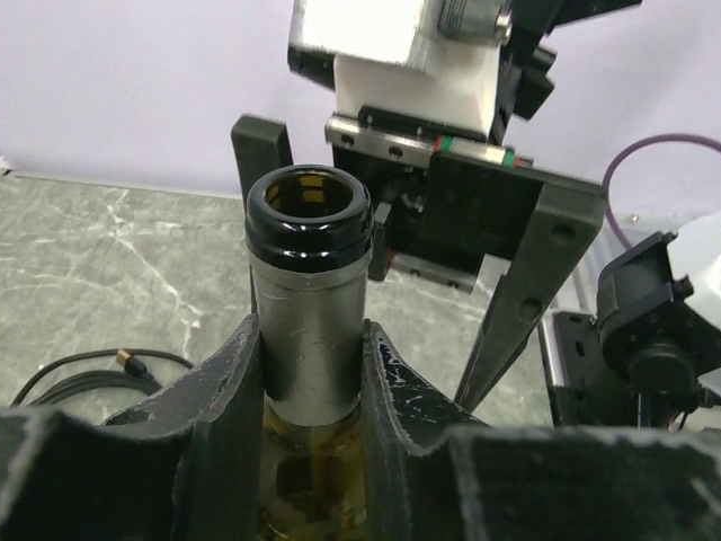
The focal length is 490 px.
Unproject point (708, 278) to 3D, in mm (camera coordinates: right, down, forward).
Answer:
(192, 5, 274)

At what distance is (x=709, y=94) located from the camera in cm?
50.4

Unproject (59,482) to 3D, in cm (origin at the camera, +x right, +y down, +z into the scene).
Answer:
(-2.1, 1.5, 3.3)

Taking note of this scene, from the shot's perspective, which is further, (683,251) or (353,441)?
(683,251)

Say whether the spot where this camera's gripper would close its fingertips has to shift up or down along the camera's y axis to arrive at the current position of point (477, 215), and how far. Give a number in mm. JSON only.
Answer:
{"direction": "up", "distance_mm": 39}

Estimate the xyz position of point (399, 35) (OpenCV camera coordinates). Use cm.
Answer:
(1.0, -6.3, 13.1)

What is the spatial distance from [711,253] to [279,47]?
1.425 ft

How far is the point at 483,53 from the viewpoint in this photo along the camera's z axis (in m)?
0.151

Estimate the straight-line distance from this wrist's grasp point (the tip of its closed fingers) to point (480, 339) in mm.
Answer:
74

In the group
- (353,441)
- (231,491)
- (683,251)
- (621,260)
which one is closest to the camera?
(231,491)

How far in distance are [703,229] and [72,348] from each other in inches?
19.24

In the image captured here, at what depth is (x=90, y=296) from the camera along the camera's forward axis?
1.532 ft

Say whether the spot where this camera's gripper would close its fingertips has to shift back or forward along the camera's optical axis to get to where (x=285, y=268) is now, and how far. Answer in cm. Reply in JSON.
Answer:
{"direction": "back", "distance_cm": 4.7}

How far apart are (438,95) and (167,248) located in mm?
430

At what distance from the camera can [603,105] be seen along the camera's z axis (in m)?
0.524

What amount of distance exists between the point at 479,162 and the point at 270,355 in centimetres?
10.1

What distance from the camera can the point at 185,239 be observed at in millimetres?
535

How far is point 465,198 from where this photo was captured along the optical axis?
0.185m

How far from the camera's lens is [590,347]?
439 millimetres

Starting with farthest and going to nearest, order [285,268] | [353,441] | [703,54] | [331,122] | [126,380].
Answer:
[703,54] → [126,380] → [331,122] → [353,441] → [285,268]

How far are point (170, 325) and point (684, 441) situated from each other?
0.461 m

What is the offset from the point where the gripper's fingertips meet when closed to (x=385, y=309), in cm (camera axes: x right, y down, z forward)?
(3.7, 1.9, 32.6)

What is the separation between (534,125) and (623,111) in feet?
0.294

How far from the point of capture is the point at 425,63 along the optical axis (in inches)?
5.39

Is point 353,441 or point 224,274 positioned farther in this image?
point 224,274

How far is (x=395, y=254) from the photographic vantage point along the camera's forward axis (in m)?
0.248
